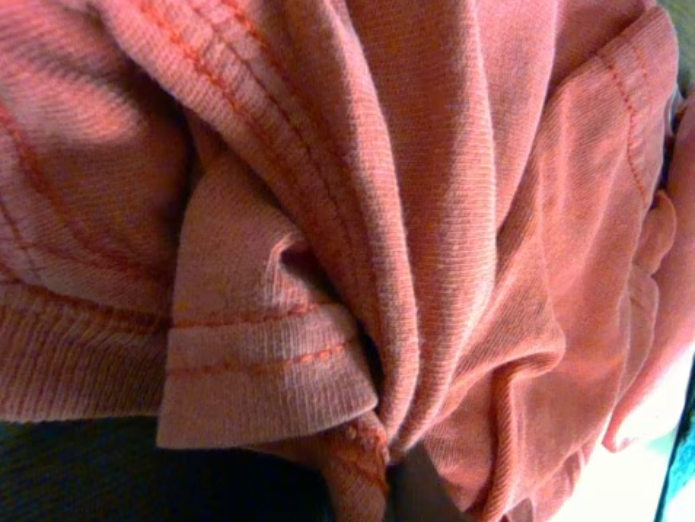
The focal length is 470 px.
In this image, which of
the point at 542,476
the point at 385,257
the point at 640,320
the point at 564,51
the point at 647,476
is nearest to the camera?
the point at 385,257

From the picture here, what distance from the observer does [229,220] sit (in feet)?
0.214

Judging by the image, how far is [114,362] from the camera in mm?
70

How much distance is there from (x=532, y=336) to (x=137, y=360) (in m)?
0.083

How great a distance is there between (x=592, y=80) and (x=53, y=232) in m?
0.102

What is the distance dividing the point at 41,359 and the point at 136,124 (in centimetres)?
3.4

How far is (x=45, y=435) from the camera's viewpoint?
72 millimetres

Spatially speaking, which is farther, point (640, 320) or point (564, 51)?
point (640, 320)

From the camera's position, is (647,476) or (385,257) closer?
(385,257)

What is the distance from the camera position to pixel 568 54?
9.7 centimetres

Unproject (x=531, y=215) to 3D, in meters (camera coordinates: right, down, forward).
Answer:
(0.039, -0.010, 0.100)

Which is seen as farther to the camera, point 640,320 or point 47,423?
point 640,320

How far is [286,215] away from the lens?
0.217ft

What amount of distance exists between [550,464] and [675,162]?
15.2 cm

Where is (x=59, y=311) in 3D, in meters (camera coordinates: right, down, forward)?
(-0.039, 0.007, 0.064)

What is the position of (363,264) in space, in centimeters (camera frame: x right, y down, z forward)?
(0.2, 0.1, 6.5)

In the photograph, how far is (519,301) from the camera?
10.6cm

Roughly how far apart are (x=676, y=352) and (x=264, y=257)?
25.4cm

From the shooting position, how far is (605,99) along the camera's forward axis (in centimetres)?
10.1

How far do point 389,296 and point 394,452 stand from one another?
0.081 ft

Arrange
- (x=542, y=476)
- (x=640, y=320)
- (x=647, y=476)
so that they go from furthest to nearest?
(x=647, y=476) > (x=640, y=320) > (x=542, y=476)

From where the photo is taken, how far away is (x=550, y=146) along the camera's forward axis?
0.099m

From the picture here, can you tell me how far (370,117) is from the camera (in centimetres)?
6.0
